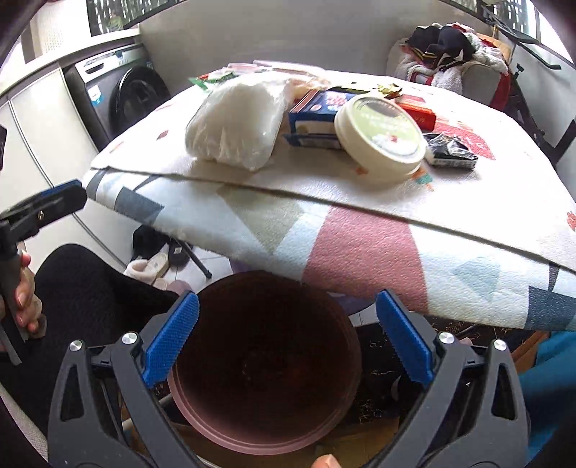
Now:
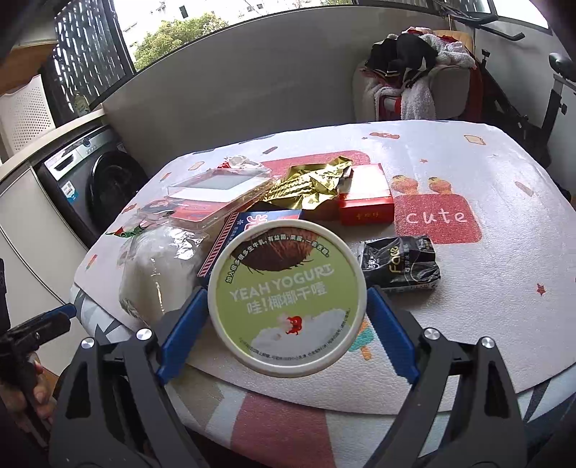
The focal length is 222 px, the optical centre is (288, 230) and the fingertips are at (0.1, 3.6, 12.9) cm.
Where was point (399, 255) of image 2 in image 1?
[444, 142]
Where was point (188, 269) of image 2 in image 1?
[284, 104]
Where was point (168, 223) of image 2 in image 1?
[270, 70]
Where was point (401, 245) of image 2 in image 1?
[445, 139]
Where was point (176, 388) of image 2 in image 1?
[240, 214]
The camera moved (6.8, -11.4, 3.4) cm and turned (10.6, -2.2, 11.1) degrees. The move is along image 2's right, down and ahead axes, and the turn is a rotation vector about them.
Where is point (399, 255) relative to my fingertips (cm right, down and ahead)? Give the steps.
Same point in image 1: (444, 142)
Lens distortion: too large to triangulate
Estimated depth: about 15.3 cm
Right of the camera: about 8.5 cm
Down from the camera: about 1.9 cm
From the fingertips = (right, down, depth) - fingertips = (8.5, 1.9, 15.3) - (0.1, 3.6, 12.9) = (8.4, -1.7, 2.4) cm
If I closed now, would that point be between the fingertips? no
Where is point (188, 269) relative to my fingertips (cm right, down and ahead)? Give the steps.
Same point in image 1: (284, 104)
Lens distortion: too large to triangulate
Estimated depth: about 16.9 cm
Right of the camera: about -8.3 cm
Down from the camera: about 3.2 cm
From the fingertips = (right, down, depth) - fingertips = (-8.3, 3.2, 16.9) - (0.1, 3.6, 12.9) = (-8.4, -0.4, 4.0) cm
If I closed now, would that point be between the fingertips? no
